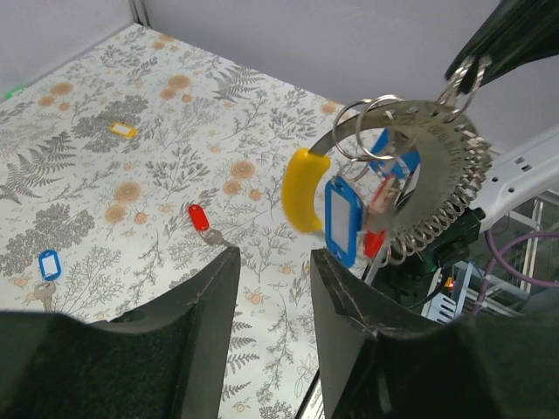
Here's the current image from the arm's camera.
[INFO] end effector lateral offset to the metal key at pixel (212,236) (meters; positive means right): -0.095
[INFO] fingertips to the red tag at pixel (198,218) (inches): 14.4
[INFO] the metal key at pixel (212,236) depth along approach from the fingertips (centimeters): 20.7
